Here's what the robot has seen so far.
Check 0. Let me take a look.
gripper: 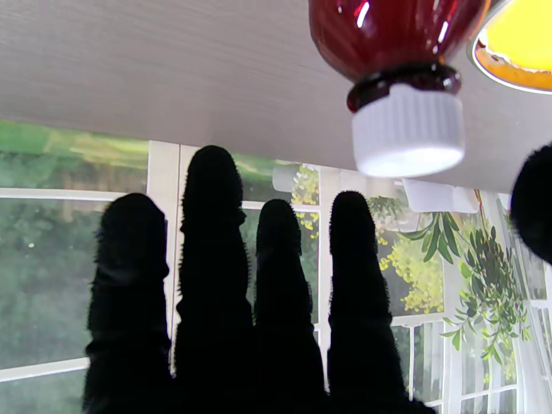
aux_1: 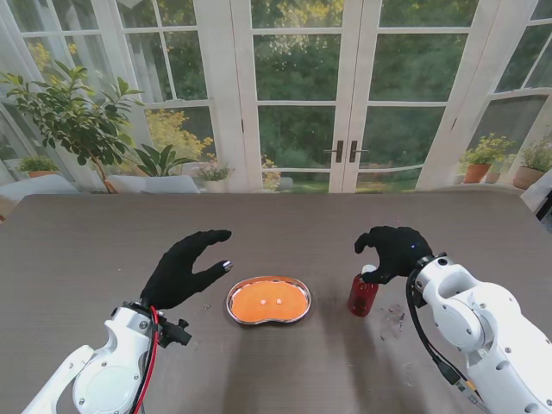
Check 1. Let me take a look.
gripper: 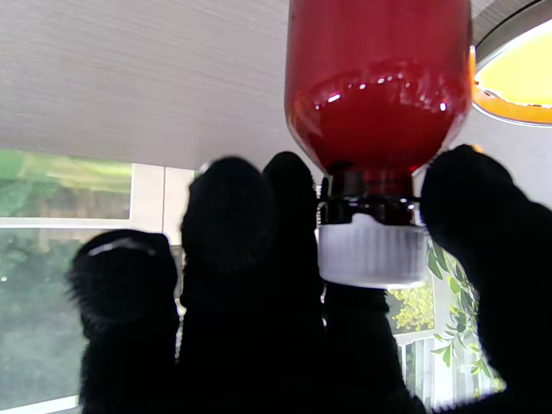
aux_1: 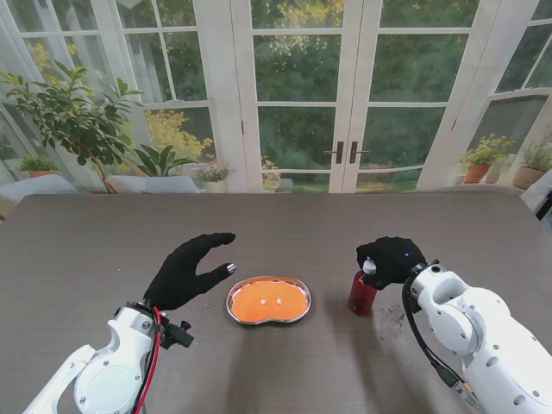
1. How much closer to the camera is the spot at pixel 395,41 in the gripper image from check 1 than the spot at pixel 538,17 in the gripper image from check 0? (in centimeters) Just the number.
14.8
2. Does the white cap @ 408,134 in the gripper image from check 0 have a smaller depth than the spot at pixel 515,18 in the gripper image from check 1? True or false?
True.
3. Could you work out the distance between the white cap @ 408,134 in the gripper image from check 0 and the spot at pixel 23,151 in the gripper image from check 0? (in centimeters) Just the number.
46.0
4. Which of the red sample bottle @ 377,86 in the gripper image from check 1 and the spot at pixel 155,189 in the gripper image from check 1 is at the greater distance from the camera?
spot at pixel 155,189 in the gripper image from check 1
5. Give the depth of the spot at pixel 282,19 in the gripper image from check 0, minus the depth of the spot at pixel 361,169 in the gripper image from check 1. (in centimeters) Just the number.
13.9
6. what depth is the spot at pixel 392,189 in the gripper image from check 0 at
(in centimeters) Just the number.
64.7
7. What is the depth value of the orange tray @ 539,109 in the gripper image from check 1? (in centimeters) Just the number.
28.4
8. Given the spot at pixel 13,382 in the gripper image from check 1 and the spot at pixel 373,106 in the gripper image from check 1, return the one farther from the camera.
spot at pixel 13,382 in the gripper image from check 1
